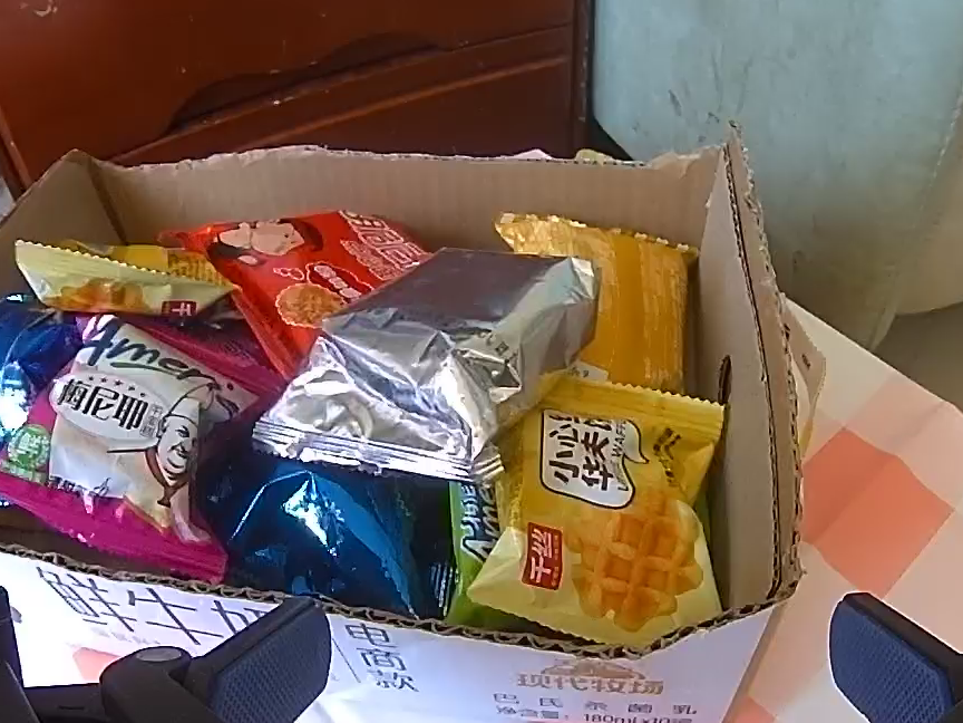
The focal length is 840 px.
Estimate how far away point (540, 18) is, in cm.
57.4
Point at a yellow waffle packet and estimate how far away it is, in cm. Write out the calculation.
Position in the image: (602, 552)
Endpoints: (498, 492), (702, 530)
Apparent size = sqrt((702 - 498)^2 + (530 - 492)^2) = 208 px
True size ≈ 5.4 cm
Distance = focal length * true size / apparent size = 840 * 5.4 / 208 = 21.8 cm
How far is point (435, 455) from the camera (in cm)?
19.1
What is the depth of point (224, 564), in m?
0.203
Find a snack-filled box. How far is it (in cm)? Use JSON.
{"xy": [379, 648], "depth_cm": 19.3}
